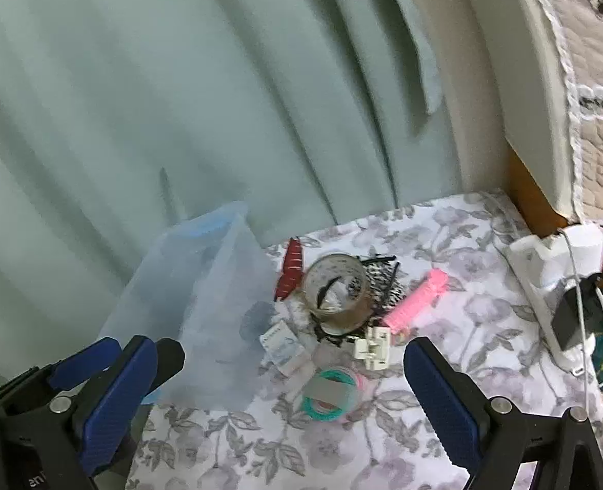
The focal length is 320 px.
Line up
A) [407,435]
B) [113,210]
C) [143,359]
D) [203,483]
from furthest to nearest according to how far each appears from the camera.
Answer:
[113,210] > [203,483] > [407,435] > [143,359]

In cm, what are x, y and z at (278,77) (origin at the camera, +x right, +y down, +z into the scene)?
(-2.8, -22.7, 38.2)

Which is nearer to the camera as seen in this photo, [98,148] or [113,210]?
[98,148]

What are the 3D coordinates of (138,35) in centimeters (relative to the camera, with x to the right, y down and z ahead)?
(-23.5, -31.4, 34.3)

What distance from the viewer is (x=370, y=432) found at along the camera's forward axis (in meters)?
0.300

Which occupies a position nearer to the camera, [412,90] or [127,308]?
[412,90]

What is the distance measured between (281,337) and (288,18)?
1.417ft

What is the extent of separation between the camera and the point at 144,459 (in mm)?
369

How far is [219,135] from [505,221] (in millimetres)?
476

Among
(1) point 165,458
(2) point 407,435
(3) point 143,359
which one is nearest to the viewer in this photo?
(3) point 143,359

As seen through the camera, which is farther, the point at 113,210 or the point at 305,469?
the point at 113,210

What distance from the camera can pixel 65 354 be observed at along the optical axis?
43.3 cm

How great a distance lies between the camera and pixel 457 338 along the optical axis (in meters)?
0.338

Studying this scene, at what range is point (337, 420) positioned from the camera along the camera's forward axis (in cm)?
33.0

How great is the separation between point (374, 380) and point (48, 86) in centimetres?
68.5

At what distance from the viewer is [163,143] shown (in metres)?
0.483

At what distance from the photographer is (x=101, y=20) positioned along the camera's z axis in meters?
0.317

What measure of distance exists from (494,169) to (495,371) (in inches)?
13.59

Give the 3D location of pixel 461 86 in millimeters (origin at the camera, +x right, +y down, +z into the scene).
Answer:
(238, -230, 376)

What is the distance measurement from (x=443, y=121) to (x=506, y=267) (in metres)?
0.241

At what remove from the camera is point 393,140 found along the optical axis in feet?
1.457

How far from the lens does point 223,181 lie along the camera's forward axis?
52.7cm

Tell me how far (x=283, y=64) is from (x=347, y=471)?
0.496 metres
